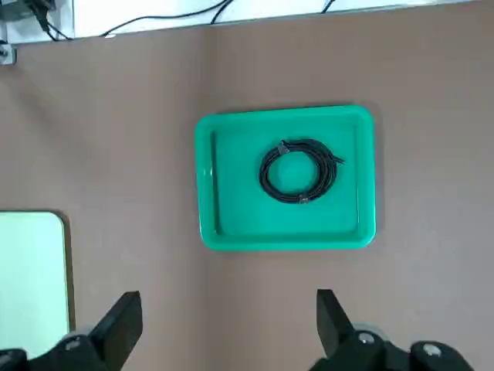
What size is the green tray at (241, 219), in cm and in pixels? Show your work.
Actual size ≈ 33.5 cm
Edge pixels: (198, 181), (374, 176)
Size in the image = √((374 − 198)² + (181 − 176)²) = 176 px
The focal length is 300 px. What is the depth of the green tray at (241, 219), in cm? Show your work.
Distance from the camera = focal length × actual size / size in the image = 300 × 33.5 / 176 = 57.1 cm
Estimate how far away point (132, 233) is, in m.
0.637
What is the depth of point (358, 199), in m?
0.571
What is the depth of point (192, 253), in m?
0.623
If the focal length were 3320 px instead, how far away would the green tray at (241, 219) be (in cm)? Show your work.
Distance from the camera = focal length × actual size / size in the image = 3320 × 33.5 / 176 = 631.9 cm
